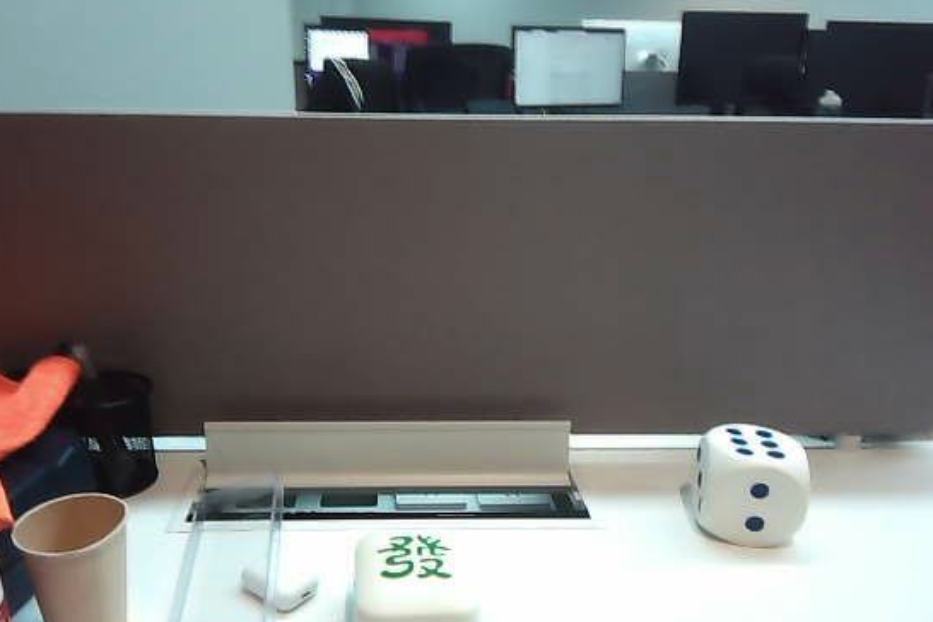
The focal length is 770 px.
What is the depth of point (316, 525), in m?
0.695
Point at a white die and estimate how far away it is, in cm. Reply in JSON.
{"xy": [751, 482], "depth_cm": 65.1}
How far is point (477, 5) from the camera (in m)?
3.863
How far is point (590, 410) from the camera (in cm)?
80.6
